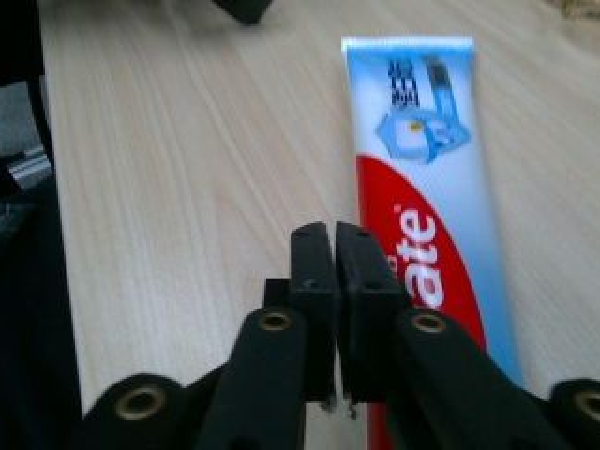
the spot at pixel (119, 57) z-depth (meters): 0.232
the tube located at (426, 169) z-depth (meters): 0.132
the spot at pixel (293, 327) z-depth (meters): 0.068
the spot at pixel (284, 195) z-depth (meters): 0.168
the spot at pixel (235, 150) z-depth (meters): 0.183
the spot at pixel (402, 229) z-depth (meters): 0.111
